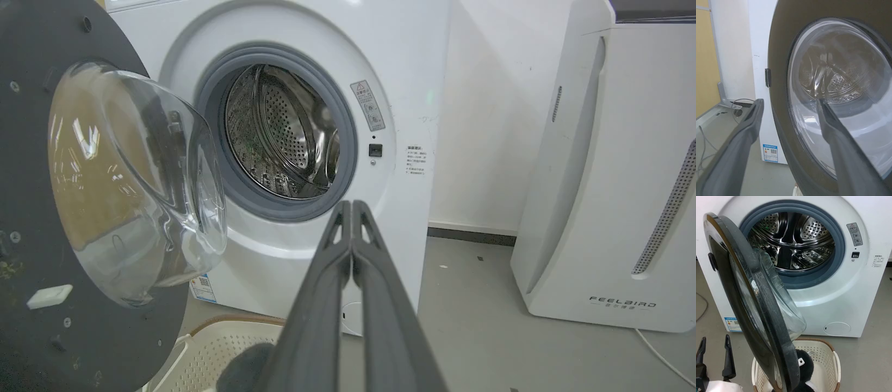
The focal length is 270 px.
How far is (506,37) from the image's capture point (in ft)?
2.384

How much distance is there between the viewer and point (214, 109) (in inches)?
20.70

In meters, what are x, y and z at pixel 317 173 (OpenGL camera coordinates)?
(-0.107, 0.068, -0.915)

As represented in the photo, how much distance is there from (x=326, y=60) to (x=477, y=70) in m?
0.568

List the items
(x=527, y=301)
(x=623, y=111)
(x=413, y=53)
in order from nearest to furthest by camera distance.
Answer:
1. (x=413, y=53)
2. (x=623, y=111)
3. (x=527, y=301)

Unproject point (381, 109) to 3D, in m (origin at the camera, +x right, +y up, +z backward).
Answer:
(0.053, 0.130, -0.420)

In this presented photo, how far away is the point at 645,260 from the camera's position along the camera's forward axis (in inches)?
21.06

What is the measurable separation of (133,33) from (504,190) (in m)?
1.032

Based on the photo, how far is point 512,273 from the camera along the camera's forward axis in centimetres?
83.9

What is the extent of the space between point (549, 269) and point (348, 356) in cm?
50.8

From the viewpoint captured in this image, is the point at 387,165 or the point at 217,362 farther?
the point at 217,362

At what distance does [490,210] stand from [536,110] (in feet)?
1.120

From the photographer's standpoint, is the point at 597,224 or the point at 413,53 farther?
the point at 597,224

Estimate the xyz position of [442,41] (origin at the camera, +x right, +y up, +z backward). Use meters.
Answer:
(0.124, 0.199, -0.348)

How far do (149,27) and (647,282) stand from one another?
1.120 meters

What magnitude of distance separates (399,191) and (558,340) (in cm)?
58.0

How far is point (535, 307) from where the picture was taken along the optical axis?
67.7 cm

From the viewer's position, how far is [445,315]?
71.2cm

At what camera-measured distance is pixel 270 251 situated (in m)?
0.593

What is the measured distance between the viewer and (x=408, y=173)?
432mm

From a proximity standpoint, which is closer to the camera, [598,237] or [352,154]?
[352,154]

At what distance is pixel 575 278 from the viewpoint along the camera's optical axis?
60.1cm

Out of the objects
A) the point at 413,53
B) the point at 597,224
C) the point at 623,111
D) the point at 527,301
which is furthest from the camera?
the point at 527,301
